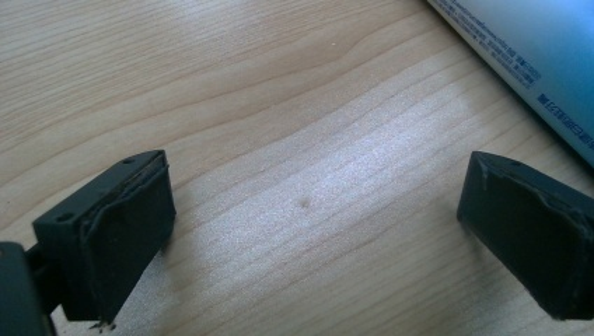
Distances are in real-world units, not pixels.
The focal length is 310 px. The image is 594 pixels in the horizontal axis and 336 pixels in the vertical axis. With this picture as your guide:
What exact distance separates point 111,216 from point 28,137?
0.258ft

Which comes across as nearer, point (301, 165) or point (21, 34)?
point (301, 165)

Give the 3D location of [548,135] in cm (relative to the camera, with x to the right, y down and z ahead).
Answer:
(9.5, -1.3, 11.4)

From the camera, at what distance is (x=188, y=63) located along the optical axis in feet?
0.404

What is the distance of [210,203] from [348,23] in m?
0.097

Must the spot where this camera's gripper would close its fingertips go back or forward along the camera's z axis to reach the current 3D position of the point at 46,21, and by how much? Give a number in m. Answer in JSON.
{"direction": "forward", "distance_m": 0.019}

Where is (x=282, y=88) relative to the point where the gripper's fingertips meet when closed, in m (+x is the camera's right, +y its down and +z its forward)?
(-0.016, -0.033, 0.008)

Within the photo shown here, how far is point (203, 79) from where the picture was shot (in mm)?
120

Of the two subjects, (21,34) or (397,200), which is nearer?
(397,200)

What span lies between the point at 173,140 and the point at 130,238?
4.9 cm

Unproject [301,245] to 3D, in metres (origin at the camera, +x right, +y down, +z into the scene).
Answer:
(0.002, 0.025, 0.097)

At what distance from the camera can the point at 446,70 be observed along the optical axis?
0.124m

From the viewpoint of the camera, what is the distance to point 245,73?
12.2 cm

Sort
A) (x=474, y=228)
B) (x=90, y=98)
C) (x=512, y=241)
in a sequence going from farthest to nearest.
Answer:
(x=90, y=98)
(x=474, y=228)
(x=512, y=241)

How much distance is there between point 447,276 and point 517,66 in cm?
7.9

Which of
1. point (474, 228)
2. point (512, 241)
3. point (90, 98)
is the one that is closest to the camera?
point (512, 241)

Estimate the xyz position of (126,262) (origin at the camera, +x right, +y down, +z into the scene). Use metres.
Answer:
(-0.038, 0.021, 0.068)

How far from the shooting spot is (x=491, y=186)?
0.071 metres

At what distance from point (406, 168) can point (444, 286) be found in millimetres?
40

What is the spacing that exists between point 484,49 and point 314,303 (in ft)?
0.373

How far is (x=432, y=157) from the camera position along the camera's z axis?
0.109m

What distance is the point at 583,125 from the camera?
0.316ft

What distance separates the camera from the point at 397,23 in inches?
5.26

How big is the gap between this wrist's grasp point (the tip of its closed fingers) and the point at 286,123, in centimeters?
2.3

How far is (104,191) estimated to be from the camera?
0.065 metres

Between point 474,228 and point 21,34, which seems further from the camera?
point 21,34

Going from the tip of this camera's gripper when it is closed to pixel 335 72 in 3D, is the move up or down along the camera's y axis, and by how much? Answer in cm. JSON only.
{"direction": "up", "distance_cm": 4.1}
